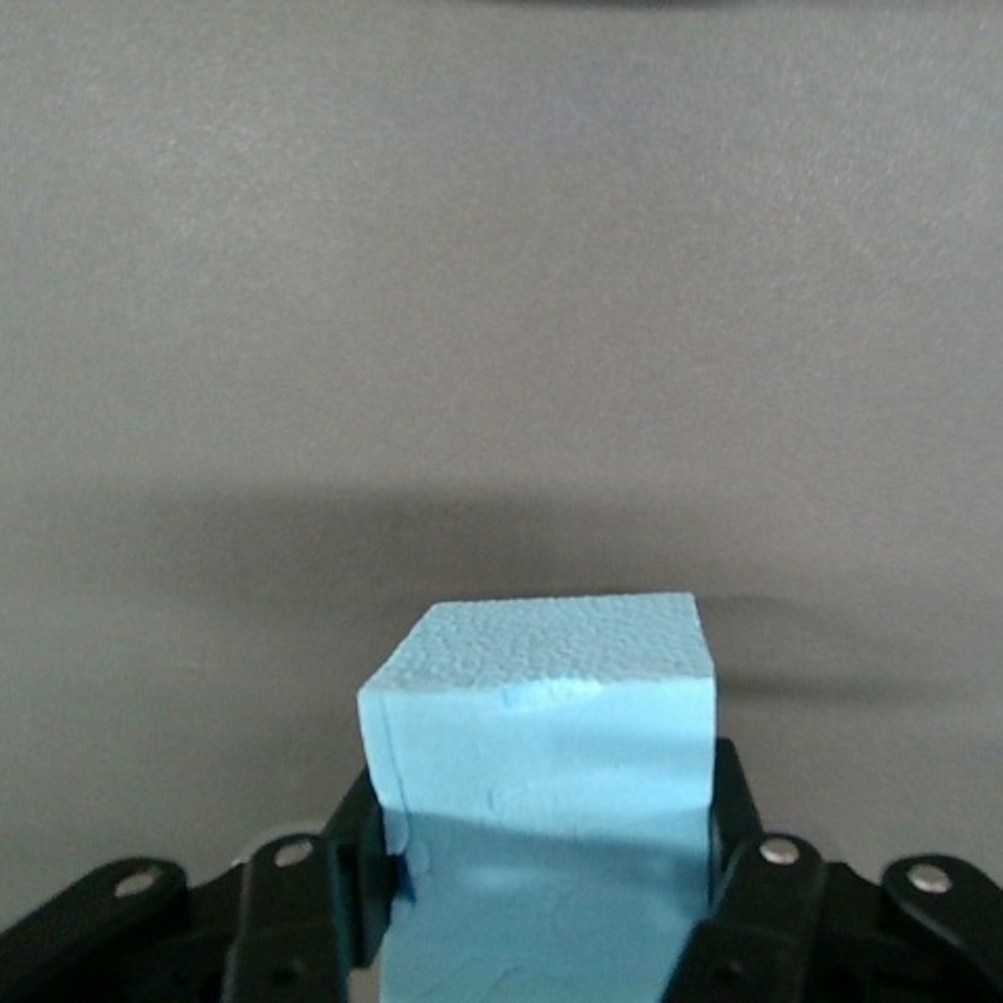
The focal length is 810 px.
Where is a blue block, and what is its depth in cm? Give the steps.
Pixel: (542, 730)
Edges: (381, 798), (709, 798)
Size in pixels = 709 - 381 = 328 px
Physical size ~ 5.4 cm
Distance = focal length * physical size / size in pixels = 810 * 5.4 / 328 = 13.3 cm
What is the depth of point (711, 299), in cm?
19.3
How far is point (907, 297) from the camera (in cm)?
18.9
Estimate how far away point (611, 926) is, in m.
0.136
